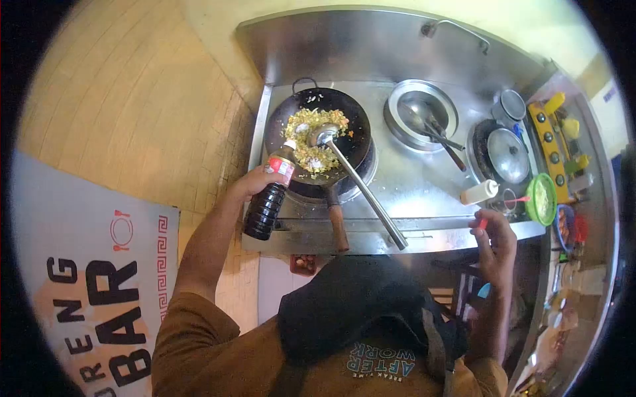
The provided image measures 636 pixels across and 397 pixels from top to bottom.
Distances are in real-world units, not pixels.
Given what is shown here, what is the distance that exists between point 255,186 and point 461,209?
0.72 m

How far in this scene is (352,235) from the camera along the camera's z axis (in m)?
0.66

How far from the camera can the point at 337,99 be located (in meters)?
0.68

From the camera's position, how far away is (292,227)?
74.3cm

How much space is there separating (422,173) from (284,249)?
1.00 metres

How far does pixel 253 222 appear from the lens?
0.47 metres

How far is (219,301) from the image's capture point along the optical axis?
0.81 metres

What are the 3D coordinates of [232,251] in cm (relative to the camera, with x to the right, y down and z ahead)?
(-48.4, 29.4, 98.4)

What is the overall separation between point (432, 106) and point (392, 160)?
0.985 ft

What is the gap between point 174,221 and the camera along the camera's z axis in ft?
1.97

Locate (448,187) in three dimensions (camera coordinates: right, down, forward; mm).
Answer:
(477, -34, 678)

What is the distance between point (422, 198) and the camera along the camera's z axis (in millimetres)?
680

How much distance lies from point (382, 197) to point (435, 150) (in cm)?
30.8

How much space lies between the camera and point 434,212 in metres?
0.67

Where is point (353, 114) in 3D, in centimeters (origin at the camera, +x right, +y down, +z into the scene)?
(10.4, -28.7, 67.2)

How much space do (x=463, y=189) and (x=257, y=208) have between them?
0.73m

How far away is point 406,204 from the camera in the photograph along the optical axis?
683 millimetres
